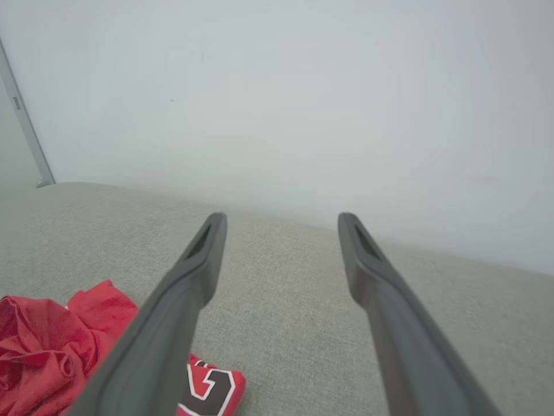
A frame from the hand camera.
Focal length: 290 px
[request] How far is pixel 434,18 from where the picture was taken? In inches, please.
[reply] 16 inches
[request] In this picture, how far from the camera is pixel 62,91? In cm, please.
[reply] 78 centimetres
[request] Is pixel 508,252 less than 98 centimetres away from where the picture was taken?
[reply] yep
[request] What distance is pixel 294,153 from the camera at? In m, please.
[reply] 0.58 metres
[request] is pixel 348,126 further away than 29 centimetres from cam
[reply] yep
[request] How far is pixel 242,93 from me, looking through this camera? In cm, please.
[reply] 57 centimetres
